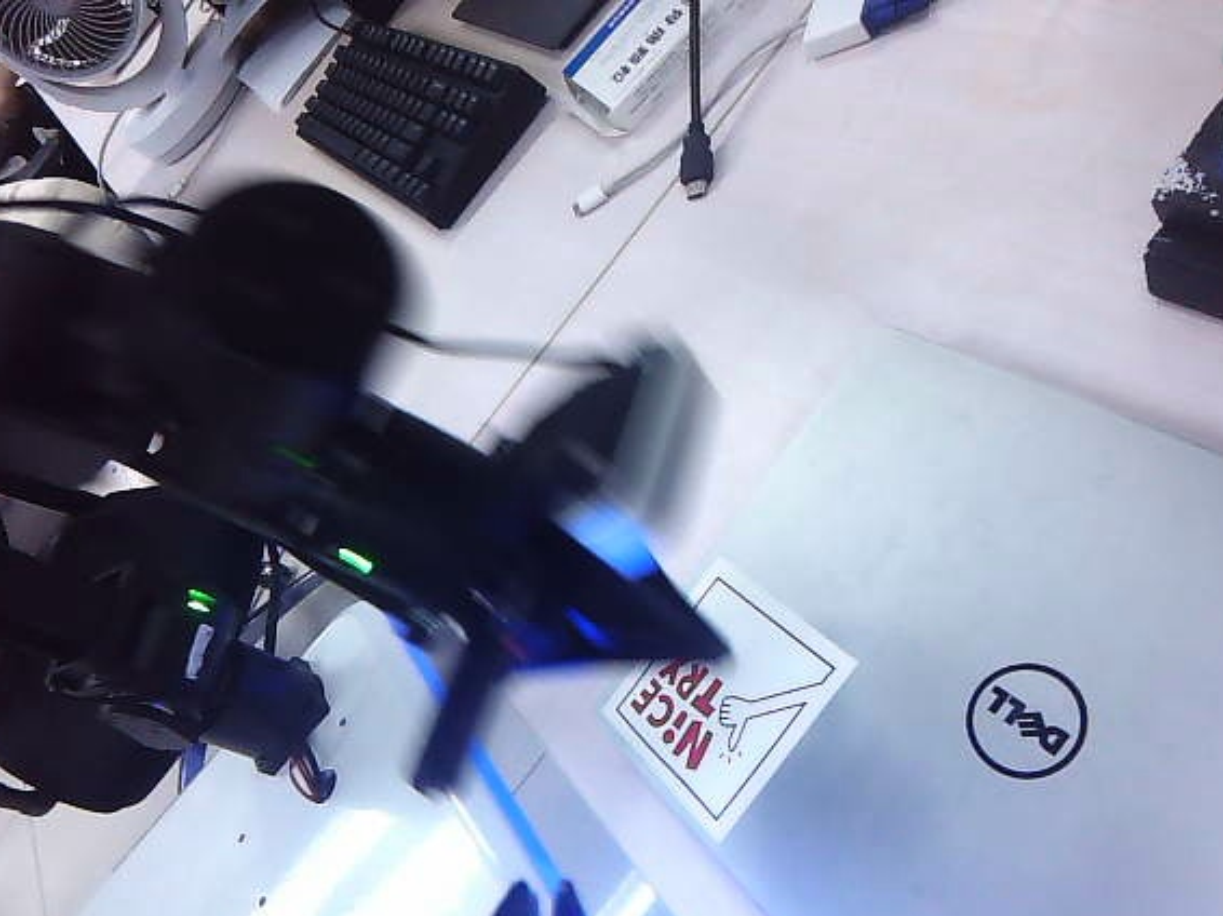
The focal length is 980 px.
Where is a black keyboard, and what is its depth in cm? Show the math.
Pixel: (422, 113)
Endpoints: (371, 181), (457, 49)
Size in pixels = √((457 - 371)² + (181 - 49)²) = 158 px
Actual size ≈ 13.3 cm
Depth = focal length · actual size / size in pixels = 980 · 13.3 / 158 = 82.5 cm
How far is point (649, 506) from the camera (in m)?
0.25
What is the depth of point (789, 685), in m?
0.40
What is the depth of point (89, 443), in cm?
27.8
